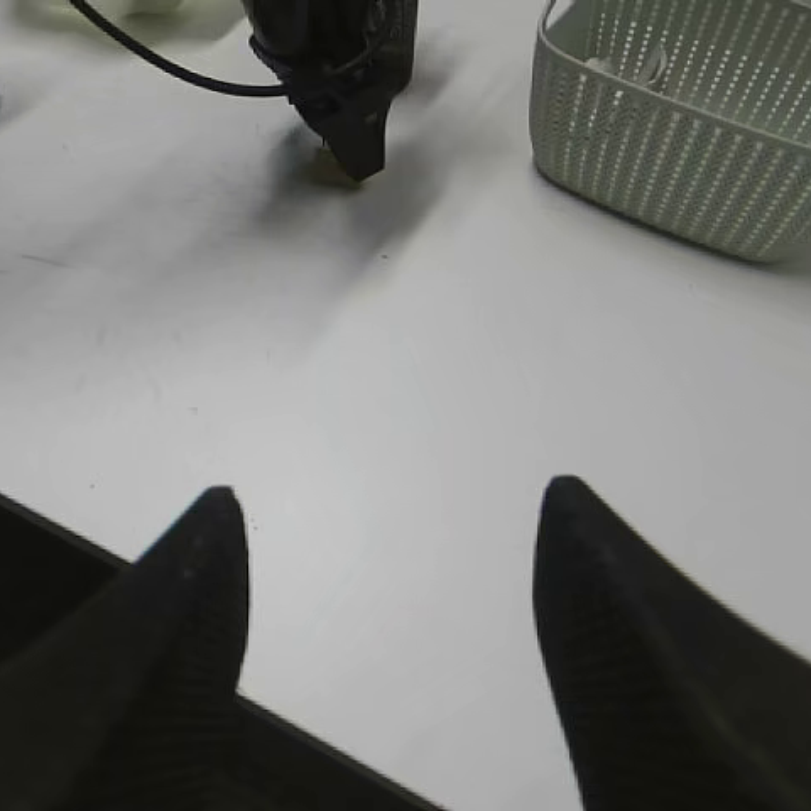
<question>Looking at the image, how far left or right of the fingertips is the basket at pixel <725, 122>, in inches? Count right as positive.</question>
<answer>6.9</answer>
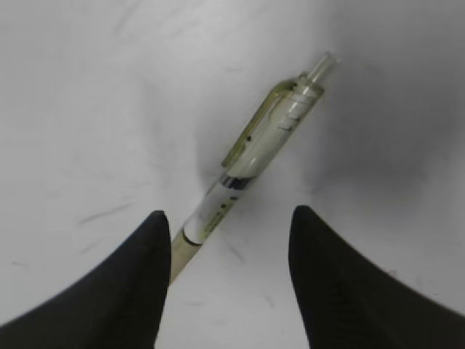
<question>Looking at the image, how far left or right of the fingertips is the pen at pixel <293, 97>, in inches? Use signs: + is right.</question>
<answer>0.9</answer>
